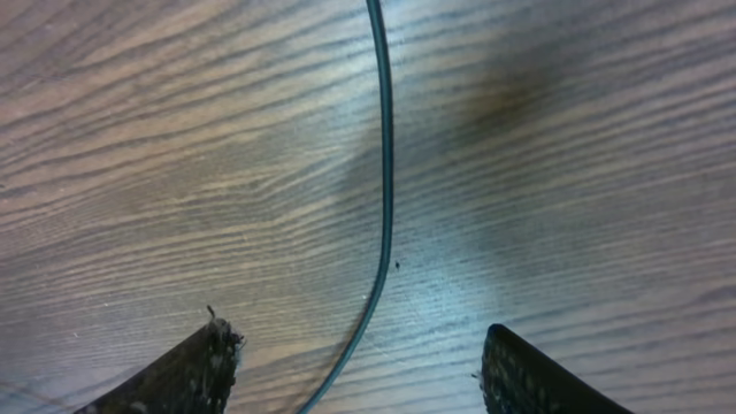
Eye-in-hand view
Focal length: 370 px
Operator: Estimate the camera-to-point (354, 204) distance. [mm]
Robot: Approximately 162mm.
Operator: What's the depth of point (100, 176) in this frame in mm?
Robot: About 183mm from the camera.
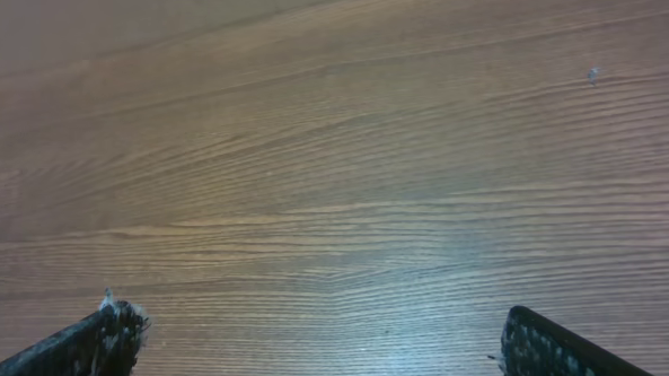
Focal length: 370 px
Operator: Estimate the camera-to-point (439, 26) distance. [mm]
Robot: Approximately 497mm.
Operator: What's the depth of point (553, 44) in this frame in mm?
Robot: About 437mm from the camera.
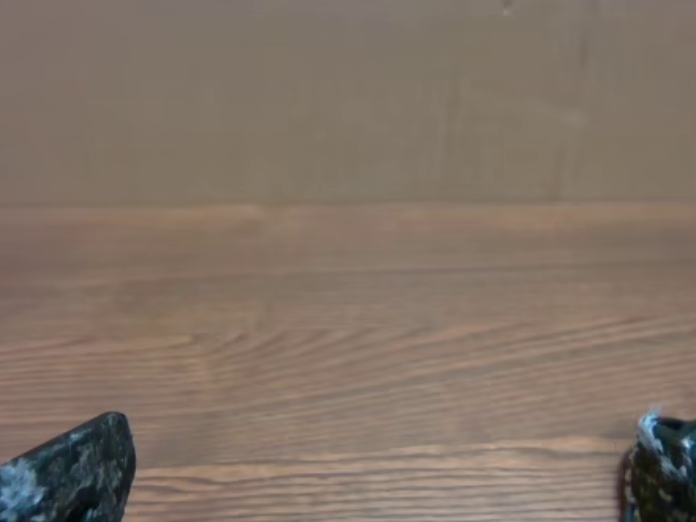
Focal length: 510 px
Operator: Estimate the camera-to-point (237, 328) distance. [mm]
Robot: Approximately 408mm.
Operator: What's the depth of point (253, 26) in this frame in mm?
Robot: About 536mm from the camera.
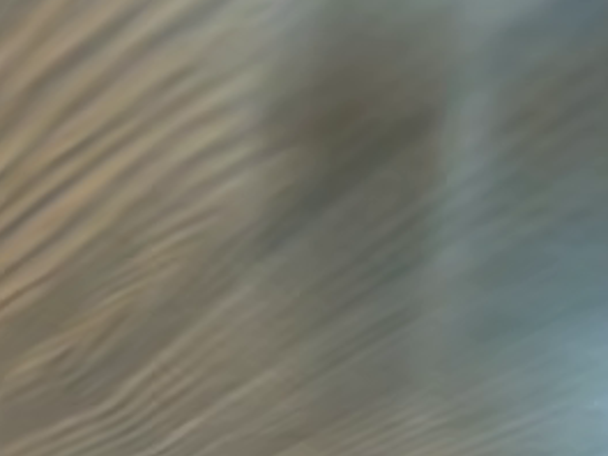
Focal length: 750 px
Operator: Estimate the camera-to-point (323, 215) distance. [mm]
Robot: Approximately 172mm.
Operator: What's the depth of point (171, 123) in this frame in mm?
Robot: About 176mm from the camera.
